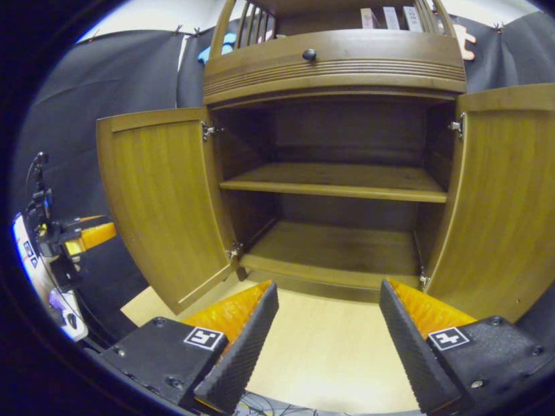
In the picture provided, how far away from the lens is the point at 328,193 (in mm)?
411

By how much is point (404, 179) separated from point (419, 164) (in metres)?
0.223

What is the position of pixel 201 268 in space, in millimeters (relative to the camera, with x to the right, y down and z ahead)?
(-200, 171, 500)

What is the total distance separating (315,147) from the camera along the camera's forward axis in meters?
0.695

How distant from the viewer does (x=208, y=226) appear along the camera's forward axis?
51.2 centimetres

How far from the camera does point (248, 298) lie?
0.125 metres

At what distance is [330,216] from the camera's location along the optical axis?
2.596 ft

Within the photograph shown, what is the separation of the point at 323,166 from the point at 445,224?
40.2 cm

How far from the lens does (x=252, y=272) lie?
2.489 feet

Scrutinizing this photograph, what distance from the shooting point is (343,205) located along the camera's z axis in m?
0.750

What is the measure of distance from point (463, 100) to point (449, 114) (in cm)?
8.5

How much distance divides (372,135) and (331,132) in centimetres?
13.7

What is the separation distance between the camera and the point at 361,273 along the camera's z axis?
0.521 m

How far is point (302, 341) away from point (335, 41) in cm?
75.5

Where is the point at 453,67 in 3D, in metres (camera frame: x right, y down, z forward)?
(0.275, -0.277, 0.188)

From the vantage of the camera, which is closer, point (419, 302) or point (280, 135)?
point (419, 302)

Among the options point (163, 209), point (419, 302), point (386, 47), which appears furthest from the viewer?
point (163, 209)

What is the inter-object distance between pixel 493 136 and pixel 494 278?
0.655 feet

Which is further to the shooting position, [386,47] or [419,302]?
[386,47]

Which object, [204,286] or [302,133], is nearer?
[204,286]

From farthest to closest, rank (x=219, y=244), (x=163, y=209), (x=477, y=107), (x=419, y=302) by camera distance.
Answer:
(x=219, y=244) → (x=163, y=209) → (x=477, y=107) → (x=419, y=302)

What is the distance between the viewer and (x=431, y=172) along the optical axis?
44.3 centimetres

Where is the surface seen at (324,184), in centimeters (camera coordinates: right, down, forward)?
(10.1, -5.7, 44.5)
